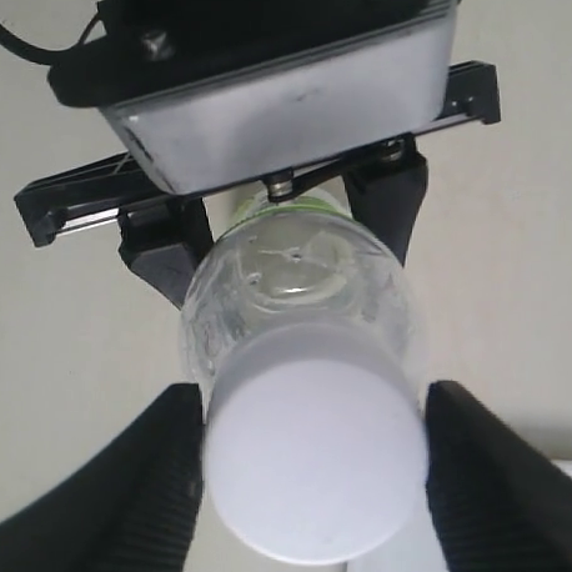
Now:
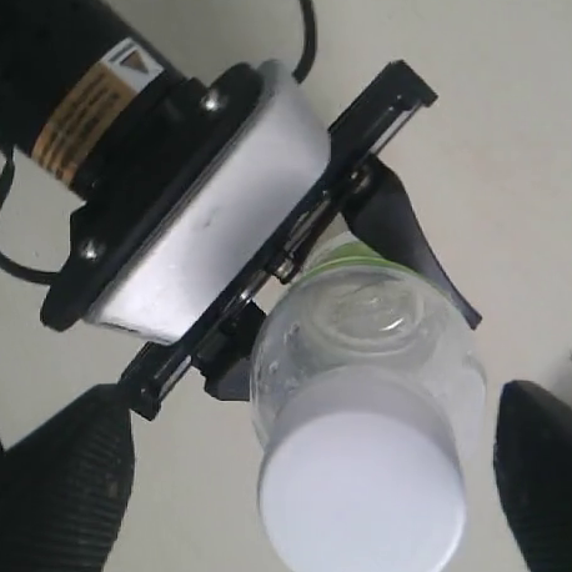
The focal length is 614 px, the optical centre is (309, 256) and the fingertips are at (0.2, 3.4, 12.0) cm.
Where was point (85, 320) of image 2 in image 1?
[104, 112]
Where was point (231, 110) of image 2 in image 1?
[391, 1]
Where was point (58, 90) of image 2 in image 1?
out of view
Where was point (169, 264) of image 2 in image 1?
[234, 114]
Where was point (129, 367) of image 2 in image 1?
[48, 181]
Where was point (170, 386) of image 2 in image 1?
[76, 226]
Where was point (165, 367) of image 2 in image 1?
[85, 205]
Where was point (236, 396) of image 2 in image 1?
[145, 276]
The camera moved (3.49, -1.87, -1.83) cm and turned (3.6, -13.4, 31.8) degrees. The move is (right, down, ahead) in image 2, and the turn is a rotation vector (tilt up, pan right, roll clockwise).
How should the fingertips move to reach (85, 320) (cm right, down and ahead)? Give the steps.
Same point in image 1: (104, 112)
Lens distortion: small
With the camera's turn undone = (104, 112) rotated by (-3.6, 13.4, -31.8) degrees = (218, 241)
Disparity in x = 218 - 85 = 133 px
Pixels from centre = 218 - 309 = -91 px
Depth = (focal length × move right - pixels from centre × move ahead) / disparity = (614 × 3.49 - (-91) × (-1.83)) / 133 = (2142.86 - 166.53) / 133 = 1976.33 / 133 = 14.9 cm
Right of the camera = (x - centre x) × depth / focal length = (85 - 309) × 14.9 / 614 = -5.4 cm
Down from the camera = (y - centre y) × depth / focal length = (320 - 256) × 14.9 / 614 = 1.6 cm
From the fingertips = (right, down, depth) - fingertips = (-5.4, 1.6, 14.9) - (0.2, 3.4, 12.0) = (-5.6, -1.8, 2.9) cm
Between the fingers? no
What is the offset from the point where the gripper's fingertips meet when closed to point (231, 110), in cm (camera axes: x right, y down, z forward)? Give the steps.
Same point in image 1: (391, 1)
Lens distortion: small
With the camera's turn undone = (391, 1) rotated by (-3.6, 13.4, -31.8) degrees = (391, -7)
Disparity in x = 391 - 231 = 160 px
Pixels from centre = 391 - 309 = 82 px
Depth = (focal length × move right - pixels from centre × move ahead) / disparity = (614 × 3.49 - 82 × (-1.83)) / 160 = (2142.86 - (-150.06)) / 160 = 2292.92 / 160 = 14.3 cm
Right of the camera = (x - centre x) × depth / focal length = (231 - 309) × 14.3 / 614 = -1.8 cm
Down from the camera = (y - centre y) × depth / focal length = (110 - 256) × 14.3 / 614 = -3.4 cm
From the fingertips = (right, down, depth) - fingertips = (-1.8, -3.4, 14.3) - (0.2, 3.4, 12.0) = (-2.0, -6.8, 2.3) cm
Between the fingers? no
